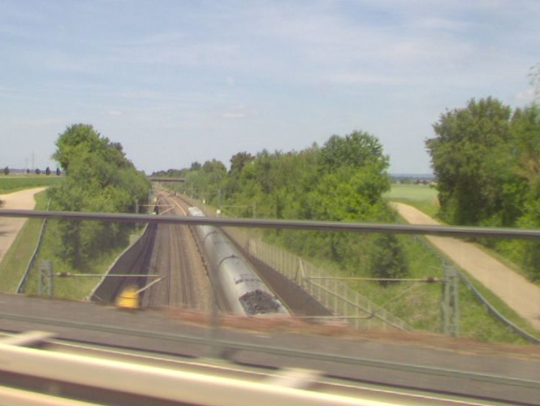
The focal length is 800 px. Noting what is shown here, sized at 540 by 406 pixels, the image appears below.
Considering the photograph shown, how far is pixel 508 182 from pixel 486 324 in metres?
21.7

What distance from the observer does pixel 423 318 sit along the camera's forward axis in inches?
1640

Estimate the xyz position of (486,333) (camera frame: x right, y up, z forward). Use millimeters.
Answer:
(8759, -5135, 35560)

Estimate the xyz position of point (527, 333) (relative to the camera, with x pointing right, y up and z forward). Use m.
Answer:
(10.12, -4.98, 34.68)

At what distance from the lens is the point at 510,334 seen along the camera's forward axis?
113 ft

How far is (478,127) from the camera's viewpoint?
207 feet

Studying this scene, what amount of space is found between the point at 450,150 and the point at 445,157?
73 centimetres

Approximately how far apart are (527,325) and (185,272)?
32726 mm

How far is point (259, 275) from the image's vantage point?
5.66 m

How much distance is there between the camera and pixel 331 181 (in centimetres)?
7695

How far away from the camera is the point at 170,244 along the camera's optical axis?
587 cm

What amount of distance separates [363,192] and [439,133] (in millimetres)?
7647

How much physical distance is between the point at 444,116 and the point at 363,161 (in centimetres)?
1695

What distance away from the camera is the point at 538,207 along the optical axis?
47.4 m

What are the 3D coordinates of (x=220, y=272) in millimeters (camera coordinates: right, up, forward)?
(-369, -466, 5676)

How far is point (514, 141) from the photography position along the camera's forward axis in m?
61.9

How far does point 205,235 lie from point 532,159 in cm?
4622

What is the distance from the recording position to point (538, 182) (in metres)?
47.5
